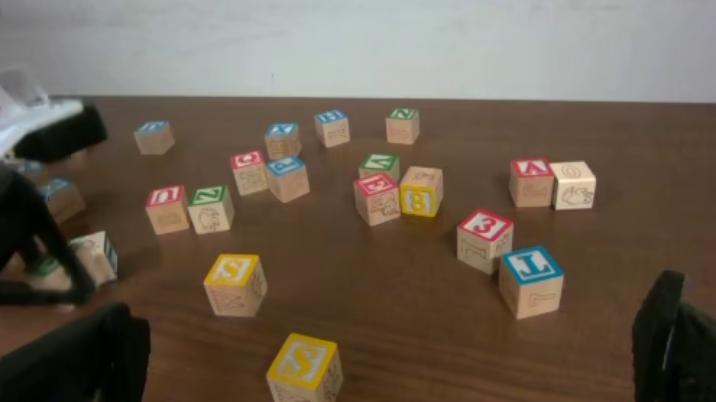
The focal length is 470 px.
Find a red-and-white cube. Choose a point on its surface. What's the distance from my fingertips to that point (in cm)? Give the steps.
Where the fingertips would meet: pixel (366, 331), depth: about 9.5 cm
Red-and-white cube: pixel (485, 230), depth: about 33.7 cm
Ahead = object depth - fingertip depth = 33.7 - 9.5 = 24.2 cm
Right of the fingertips: about 8.5 cm
Down from the fingertips: about 1.6 cm
Distance = sqrt(ahead^2 + right^2 + down^2) = sqrt(24.2^2 + 8.5^2 + 1.6^2) = 25.7 cm
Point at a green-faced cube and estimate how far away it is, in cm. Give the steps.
Pixel: (213, 204)
Edges: (207, 189), (214, 232)
Apparent size = sqrt((214 - 207)^2 + (232 - 189)^2) = 44 px
Real size: about 3.8 cm
Depth = focal length * real size / apparent size = 470 * 3.8 / 44 = 40.6 cm
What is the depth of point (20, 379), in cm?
6.2
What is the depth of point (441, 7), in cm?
57.2
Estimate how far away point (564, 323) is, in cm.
29.7
